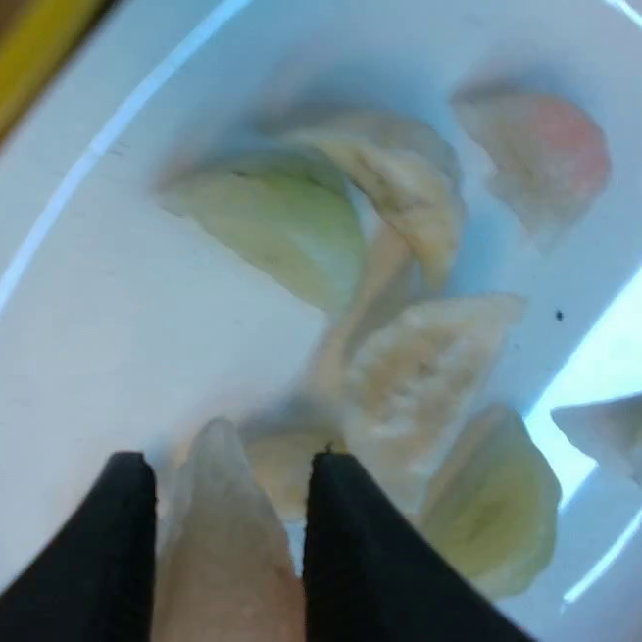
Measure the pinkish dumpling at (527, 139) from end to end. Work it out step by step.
Physical size: about 4.0 cm
Edge pixels: (487, 93), (588, 208)
Apparent size = sqrt((588 - 487)^2 + (208 - 93)^2) = 153 px
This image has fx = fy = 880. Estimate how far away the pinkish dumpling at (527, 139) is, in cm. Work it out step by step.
Distance = focal length * physical size / apparent size = 880 * 4.0 / 153 = 23.0 cm
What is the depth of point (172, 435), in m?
0.226
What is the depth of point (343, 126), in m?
0.211
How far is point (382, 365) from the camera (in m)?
0.221
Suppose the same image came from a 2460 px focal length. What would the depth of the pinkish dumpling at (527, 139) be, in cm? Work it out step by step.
Distance = focal length * physical size / apparent size = 2460 * 4.0 / 153 = 64.3 cm
